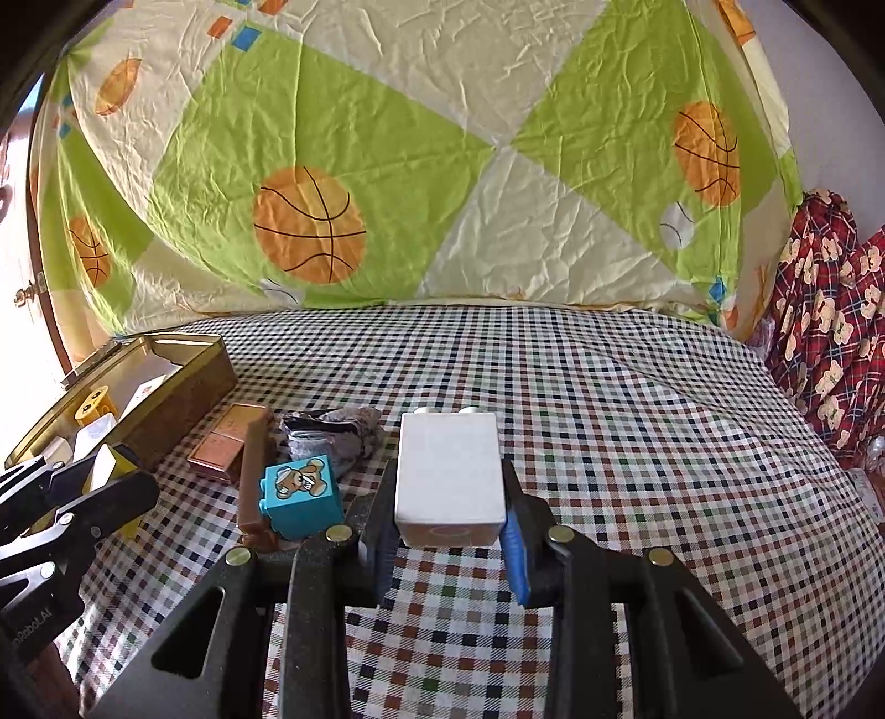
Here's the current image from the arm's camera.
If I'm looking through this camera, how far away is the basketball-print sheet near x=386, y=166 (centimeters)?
33.0 centimeters.
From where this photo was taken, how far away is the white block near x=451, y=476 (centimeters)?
Its depth is about 9.6 centimeters.
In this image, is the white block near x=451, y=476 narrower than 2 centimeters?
No.
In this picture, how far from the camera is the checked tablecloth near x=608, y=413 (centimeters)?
The camera is 25.2 centimeters from the checked tablecloth near x=608, y=413.
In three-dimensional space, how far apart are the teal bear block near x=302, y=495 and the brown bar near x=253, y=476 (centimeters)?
Roughly 4.5 centimeters.
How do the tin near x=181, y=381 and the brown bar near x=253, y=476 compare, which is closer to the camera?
The brown bar is closest.
